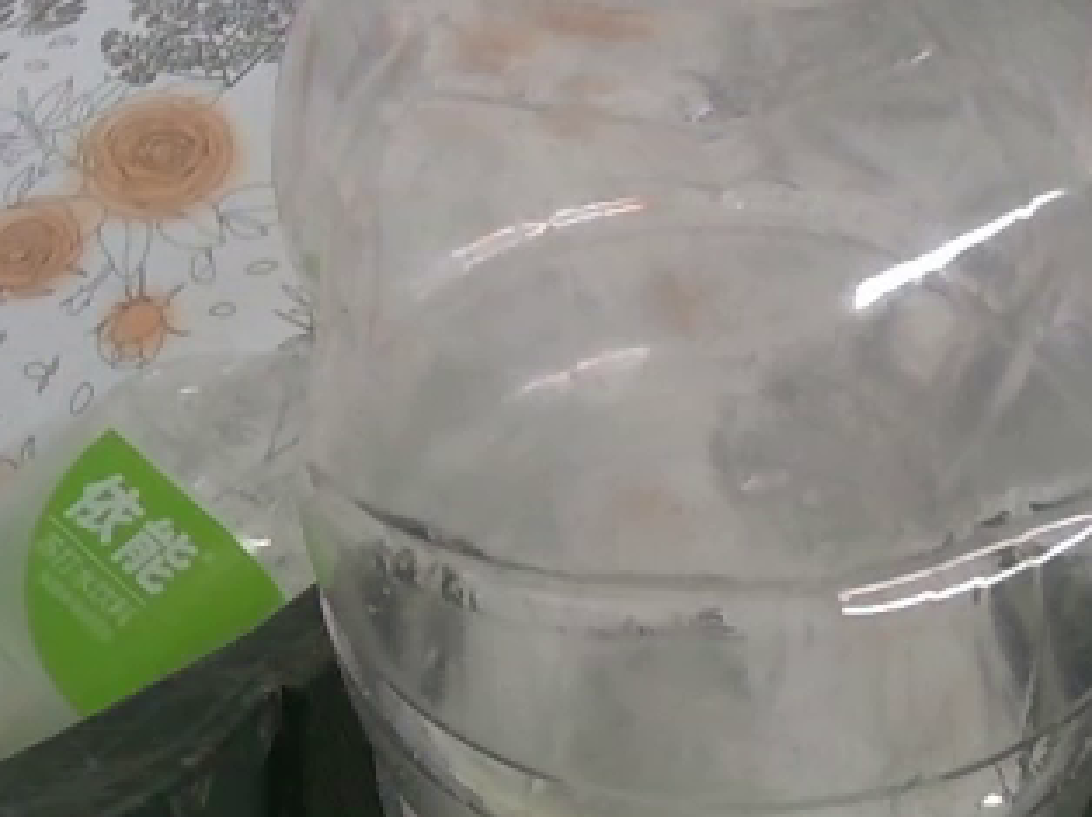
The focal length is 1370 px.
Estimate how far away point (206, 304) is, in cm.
34.4
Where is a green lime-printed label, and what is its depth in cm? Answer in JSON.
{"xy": [140, 582], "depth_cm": 25.1}
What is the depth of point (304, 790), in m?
0.100
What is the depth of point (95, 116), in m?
0.369
